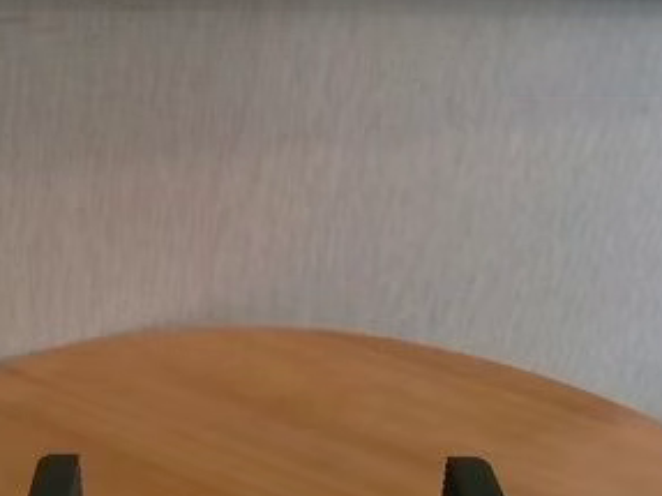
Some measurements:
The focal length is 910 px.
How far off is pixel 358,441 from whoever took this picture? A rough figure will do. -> about 52 cm
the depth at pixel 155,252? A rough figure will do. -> about 58 cm
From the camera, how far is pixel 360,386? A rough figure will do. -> about 58 cm
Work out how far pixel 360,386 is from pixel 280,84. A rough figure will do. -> about 20 cm
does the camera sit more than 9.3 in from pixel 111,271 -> yep
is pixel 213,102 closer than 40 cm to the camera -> nope
